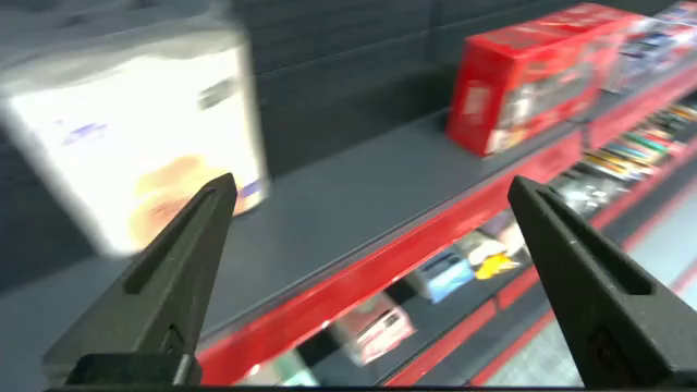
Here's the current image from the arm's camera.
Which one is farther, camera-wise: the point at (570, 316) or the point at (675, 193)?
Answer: the point at (675, 193)
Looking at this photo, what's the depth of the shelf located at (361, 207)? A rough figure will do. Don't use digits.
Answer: thirty-nine centimetres
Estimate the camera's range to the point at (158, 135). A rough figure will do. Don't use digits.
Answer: twenty-nine centimetres
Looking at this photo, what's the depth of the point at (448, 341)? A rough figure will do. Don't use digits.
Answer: seventy-five centimetres
